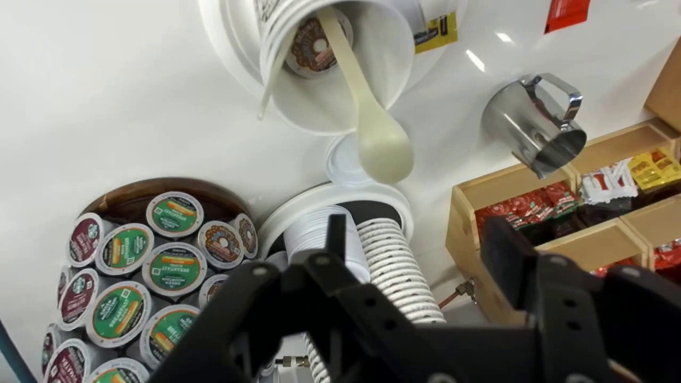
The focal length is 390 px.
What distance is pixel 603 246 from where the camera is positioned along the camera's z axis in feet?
1.583

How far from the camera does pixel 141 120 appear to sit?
35.8 centimetres

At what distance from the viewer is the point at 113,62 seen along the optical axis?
317mm

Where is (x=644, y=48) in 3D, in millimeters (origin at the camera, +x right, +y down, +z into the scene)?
(373, -179, 484)

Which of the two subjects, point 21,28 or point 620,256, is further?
point 620,256

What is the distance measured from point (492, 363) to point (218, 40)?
31.7cm

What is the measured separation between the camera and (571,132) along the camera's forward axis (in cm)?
40.8

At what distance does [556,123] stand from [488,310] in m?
0.320

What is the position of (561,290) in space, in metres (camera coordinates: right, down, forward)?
(0.056, 0.025, 0.100)

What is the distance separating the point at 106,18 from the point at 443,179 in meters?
0.428

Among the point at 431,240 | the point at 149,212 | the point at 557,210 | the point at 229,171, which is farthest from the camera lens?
the point at 431,240

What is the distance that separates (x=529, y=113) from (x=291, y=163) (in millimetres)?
267

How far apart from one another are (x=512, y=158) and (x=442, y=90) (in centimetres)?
19.6

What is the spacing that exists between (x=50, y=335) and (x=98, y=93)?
0.204 meters

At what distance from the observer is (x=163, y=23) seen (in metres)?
0.308

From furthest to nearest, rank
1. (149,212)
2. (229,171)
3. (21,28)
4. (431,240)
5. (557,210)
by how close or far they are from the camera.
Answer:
(431,240)
(557,210)
(229,171)
(149,212)
(21,28)

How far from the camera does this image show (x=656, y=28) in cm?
46.8

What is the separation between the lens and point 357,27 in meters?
0.278

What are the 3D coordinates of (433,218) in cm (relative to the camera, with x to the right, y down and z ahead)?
(14.2, 4.0, 61.6)

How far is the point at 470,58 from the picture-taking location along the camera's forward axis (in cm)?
41.8

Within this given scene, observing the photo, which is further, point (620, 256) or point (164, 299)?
point (620, 256)

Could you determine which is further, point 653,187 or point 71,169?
point 653,187

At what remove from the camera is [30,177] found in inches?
14.33
